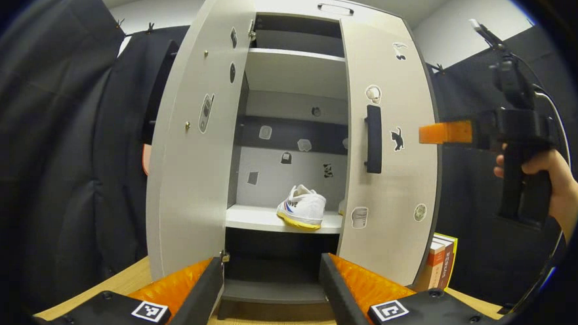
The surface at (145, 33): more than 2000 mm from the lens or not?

No

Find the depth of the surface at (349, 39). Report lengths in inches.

Depth: 17.3 in.

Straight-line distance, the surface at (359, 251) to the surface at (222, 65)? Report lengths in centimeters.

About 46.1 cm apart.

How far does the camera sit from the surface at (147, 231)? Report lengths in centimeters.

It's about 13.2 cm away.

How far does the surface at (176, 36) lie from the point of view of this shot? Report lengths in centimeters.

The depth is 86.6 cm.

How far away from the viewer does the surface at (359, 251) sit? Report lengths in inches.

Estimated at 15.3 in.

